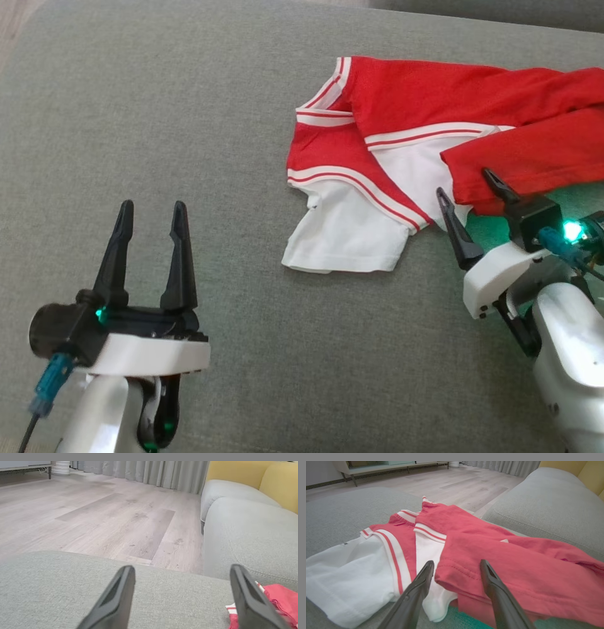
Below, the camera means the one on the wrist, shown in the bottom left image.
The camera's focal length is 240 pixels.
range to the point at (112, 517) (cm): 189.0
